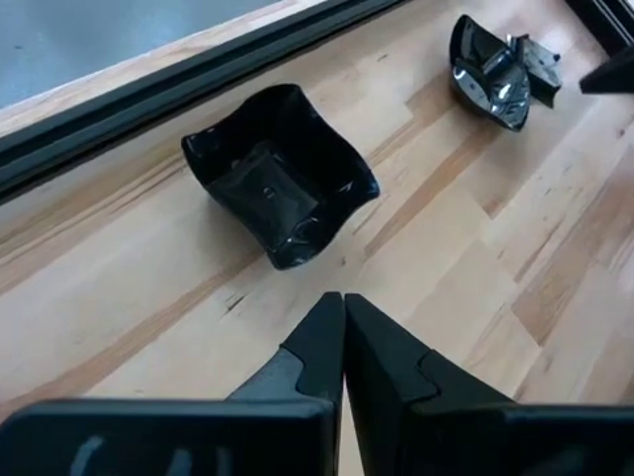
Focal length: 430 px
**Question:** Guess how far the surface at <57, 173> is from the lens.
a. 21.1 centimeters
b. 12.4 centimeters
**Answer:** a

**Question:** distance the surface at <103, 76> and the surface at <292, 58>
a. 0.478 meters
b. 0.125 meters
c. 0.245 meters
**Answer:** b

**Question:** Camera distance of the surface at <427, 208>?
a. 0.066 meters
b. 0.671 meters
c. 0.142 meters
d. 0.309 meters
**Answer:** d

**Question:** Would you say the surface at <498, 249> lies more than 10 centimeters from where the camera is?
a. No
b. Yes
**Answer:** b

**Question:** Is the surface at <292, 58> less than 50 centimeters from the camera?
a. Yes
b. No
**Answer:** a

